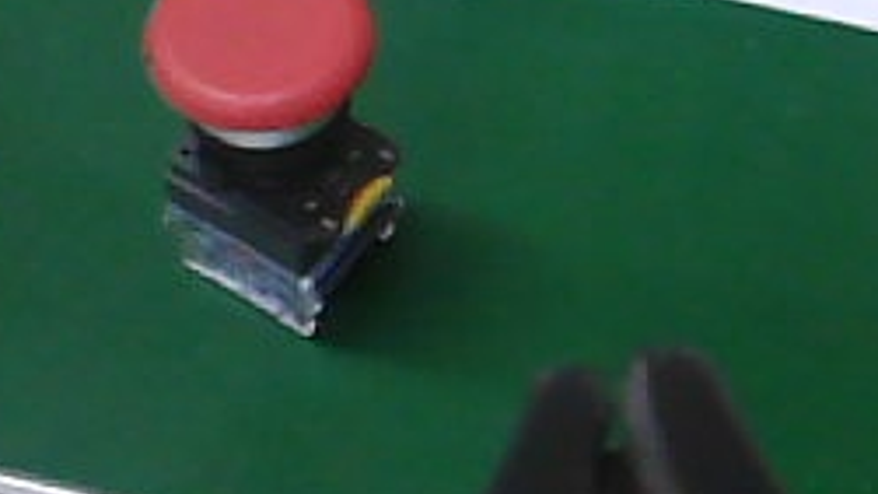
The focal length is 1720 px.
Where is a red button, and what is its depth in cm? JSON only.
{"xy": [257, 33], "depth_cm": 29.2}
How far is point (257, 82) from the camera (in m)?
0.286
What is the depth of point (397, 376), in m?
0.332
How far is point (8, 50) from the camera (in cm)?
37.0
